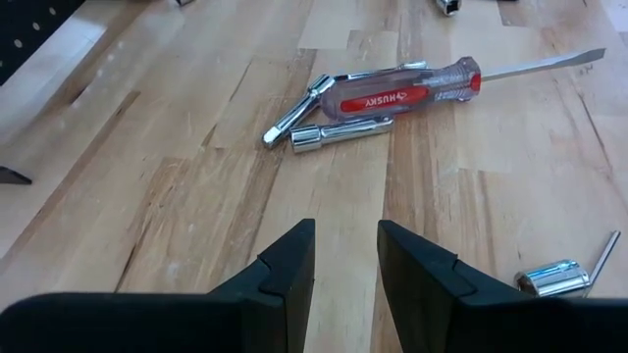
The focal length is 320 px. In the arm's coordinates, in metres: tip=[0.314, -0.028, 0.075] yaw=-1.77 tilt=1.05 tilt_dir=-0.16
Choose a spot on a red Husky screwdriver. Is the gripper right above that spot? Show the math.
Red Husky screwdriver: at (391, 92)
Going straight down, the gripper lands at: (346, 301)
Offset right in the image ≈ 0.036 m
Offset up in the image ≈ 0.124 m
Image right, in the arm's axes = (cos(yaw), sin(yaw)) = (cos(-1.77), sin(-1.77)) = (-0.198, -0.980)
Image up, in the arm's axes = (-sin(yaw), cos(yaw)) = (0.980, -0.198)
Move = offset right × image right + offset up × image up = 0.036 × (-0.198, -0.980) + 0.124 × (0.980, -0.198) = (0.114, -0.060) m
Goal = tip + move = (0.314, -0.028) + (0.114, -0.060) = (0.428, -0.088) m
Length of the move = √(0.114² + (-0.060)²) = 0.129 m
Lined up (within 0.02 m)? 0.129 ≥ 0.02, so no
